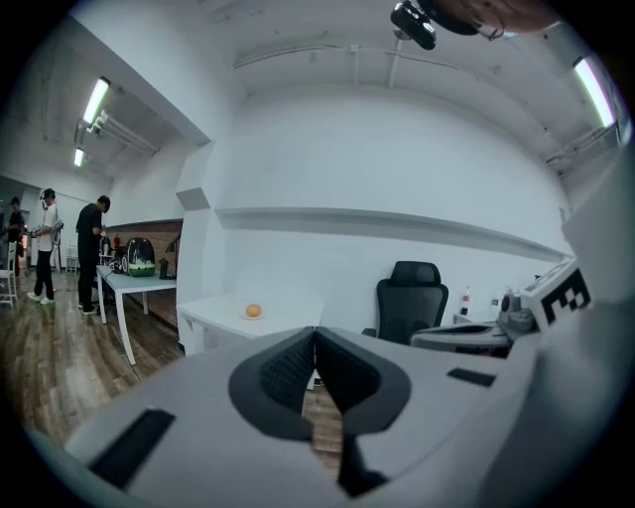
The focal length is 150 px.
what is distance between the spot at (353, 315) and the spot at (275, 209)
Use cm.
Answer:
103.2 centimetres
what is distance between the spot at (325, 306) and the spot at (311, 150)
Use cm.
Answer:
125.7 centimetres
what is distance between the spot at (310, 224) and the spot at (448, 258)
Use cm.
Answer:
120.7 centimetres
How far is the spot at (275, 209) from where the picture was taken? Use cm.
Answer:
114.4 centimetres
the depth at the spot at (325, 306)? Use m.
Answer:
1.126 metres
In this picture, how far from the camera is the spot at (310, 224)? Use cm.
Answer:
119.0 centimetres
